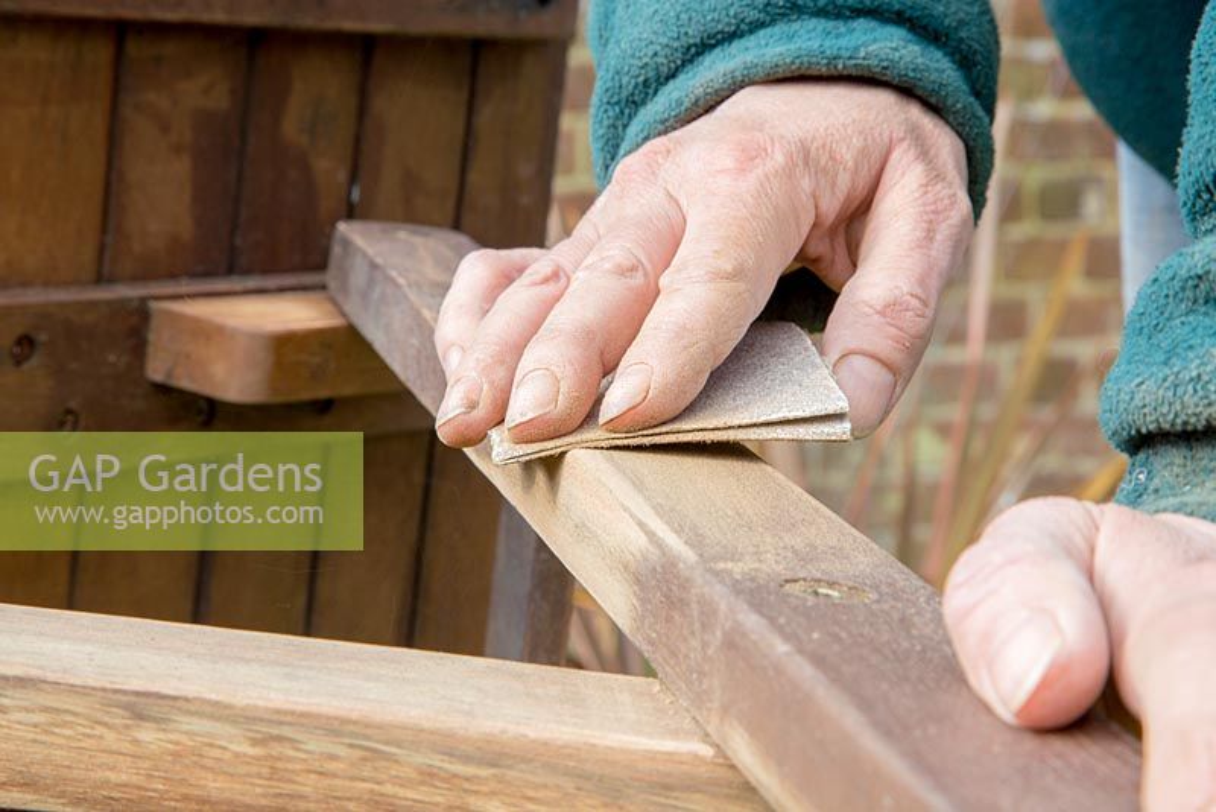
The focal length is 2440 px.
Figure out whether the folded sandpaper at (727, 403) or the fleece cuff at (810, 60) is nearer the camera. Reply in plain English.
Between the fleece cuff at (810, 60) and the folded sandpaper at (727, 403), the one closer to the camera is the folded sandpaper.
